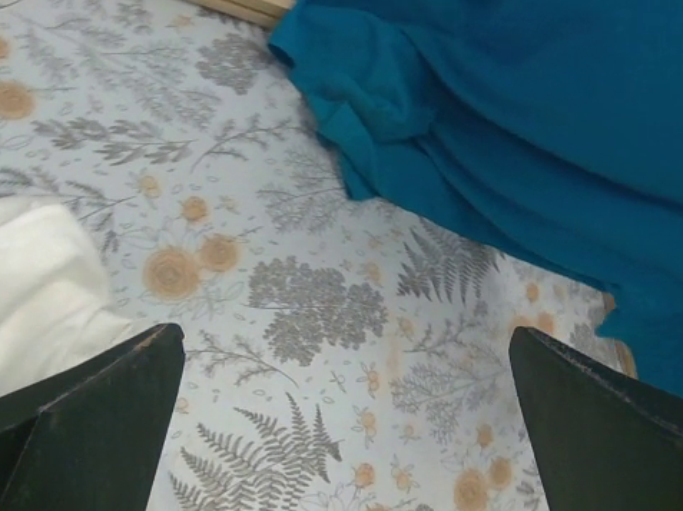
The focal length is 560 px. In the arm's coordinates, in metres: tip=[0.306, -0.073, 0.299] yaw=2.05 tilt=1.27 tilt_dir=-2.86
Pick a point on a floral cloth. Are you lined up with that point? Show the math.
Floral cloth: pixel (354, 467)
Going straight down, the gripper lands at: (122, 410)
Offset right in the picture ≈ 0.182 m
Offset up in the picture ≈ -0.035 m
Picture right, in the arm's axes = (cos(yaw), sin(yaw)) = (cos(2.05), sin(2.05)) = (-0.461, 0.887)
Picture up, in the arm's axes = (-sin(yaw), cos(yaw)) = (-0.887, -0.461)
Move = offset right × picture right + offset up × picture up = 0.182 × (-0.461, 0.887) + (-0.035) × (-0.887, -0.461) = (-0.053, 0.178) m
New position = tip + move = (0.306, -0.073) + (-0.053, 0.178) = (0.253, 0.105) m
Distance to move = √((-0.053)² + 0.178²) = 0.186 m
Lined up (within 0.02 m)? 0.186 ≥ 0.02, so no
